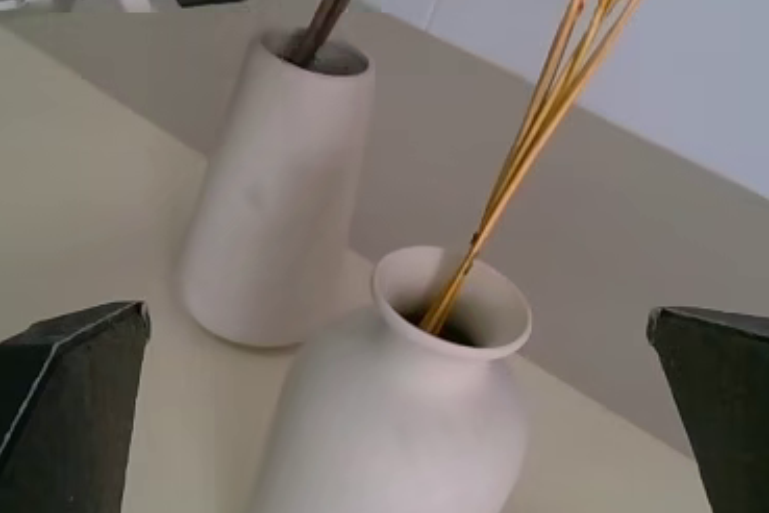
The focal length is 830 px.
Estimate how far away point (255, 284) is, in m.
0.38
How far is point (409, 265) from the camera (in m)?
0.25
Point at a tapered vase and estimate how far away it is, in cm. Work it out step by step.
Location: (276, 203)
Edges: (250, 344), (301, 29)
Size in pixels = √((301 - 250)² + (344 - 29)²) = 319 px
True size ≈ 14.7 cm
Distance from the camera = focal length · true size / size in pixels = 830 · 14.7 / 319 = 38.2 cm
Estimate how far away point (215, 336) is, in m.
0.40
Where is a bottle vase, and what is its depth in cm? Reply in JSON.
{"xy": [382, 476], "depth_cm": 23.3}
